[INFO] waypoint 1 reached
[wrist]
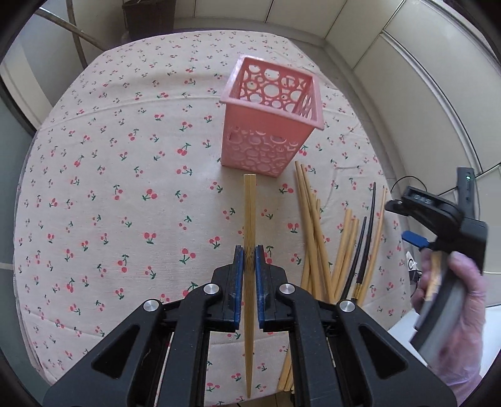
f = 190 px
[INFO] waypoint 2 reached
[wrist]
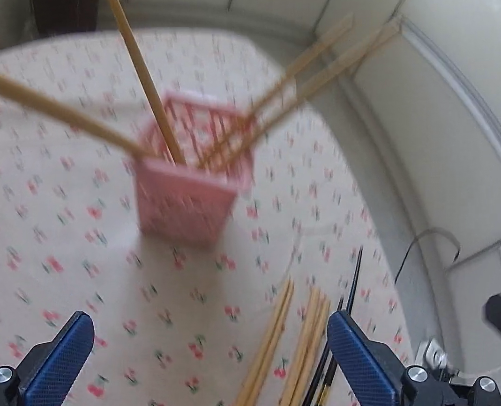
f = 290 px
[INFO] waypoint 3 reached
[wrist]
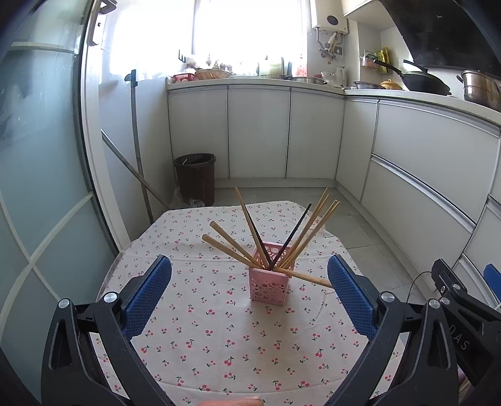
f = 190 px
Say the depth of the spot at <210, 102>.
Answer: Close to 1093 millimetres.
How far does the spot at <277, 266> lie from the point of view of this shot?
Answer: That's 326 millimetres.
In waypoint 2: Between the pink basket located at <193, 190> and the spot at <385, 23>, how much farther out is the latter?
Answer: Close to 585 millimetres.
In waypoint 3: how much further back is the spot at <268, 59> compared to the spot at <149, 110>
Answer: Roughly 385 millimetres.
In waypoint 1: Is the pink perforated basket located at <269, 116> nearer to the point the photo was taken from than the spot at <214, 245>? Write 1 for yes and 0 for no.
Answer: 1
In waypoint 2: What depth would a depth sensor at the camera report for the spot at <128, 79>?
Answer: 332 millimetres.
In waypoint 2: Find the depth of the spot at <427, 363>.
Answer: Maybe 524 millimetres.
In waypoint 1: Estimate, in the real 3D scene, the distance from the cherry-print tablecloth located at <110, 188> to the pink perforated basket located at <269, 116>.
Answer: The distance is about 185 millimetres.
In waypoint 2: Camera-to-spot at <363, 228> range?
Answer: The spot at <363, 228> sits about 335 millimetres away.
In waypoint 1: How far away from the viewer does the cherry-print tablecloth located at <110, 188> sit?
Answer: Its depth is about 177 millimetres.
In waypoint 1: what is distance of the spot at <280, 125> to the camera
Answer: It's about 137 millimetres away.
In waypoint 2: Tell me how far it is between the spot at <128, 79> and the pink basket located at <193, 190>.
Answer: That's roughly 251 millimetres.
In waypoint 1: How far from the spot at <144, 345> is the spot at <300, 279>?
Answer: Close to 180 millimetres.
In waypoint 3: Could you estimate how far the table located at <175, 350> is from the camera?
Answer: It's 243 millimetres away.
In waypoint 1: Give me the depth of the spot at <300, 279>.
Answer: Roughly 194 millimetres from the viewpoint.
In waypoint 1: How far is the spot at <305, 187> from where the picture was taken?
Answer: Close to 226 millimetres.
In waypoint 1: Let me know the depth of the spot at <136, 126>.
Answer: 206 millimetres, roughly.
